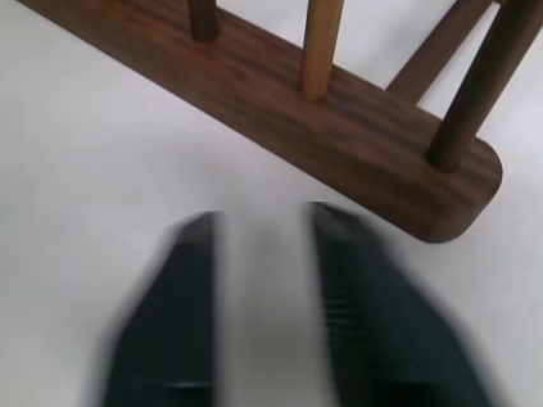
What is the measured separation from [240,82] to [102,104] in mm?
53

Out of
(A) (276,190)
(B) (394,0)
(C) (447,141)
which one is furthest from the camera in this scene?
(B) (394,0)

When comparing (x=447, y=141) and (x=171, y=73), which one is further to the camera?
(x=171, y=73)

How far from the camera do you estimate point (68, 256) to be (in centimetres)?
13.2

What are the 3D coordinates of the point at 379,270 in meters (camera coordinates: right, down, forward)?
(0.015, 0.010, 0.076)

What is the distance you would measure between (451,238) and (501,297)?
0.019 metres

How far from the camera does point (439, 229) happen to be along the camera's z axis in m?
0.125

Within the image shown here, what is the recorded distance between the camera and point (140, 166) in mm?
149

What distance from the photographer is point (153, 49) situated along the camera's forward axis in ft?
0.491

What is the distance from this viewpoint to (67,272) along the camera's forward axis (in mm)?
130

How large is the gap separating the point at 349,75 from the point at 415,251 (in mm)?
49

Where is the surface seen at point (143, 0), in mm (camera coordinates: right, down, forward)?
(-40, -64, 155)

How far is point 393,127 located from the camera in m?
0.129

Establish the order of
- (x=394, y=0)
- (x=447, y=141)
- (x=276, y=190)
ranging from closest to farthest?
(x=447, y=141), (x=276, y=190), (x=394, y=0)

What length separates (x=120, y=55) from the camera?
16.6 cm

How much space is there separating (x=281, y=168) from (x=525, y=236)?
0.217 feet

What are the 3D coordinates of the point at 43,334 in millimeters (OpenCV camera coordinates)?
(-57, 33, 122)

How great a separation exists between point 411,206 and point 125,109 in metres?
0.093

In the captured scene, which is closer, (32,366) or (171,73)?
(32,366)

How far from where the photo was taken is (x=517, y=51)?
0.304 feet

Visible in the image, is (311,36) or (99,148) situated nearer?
(311,36)

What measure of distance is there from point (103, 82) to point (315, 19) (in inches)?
3.37

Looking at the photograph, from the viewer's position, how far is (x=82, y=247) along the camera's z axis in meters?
0.134
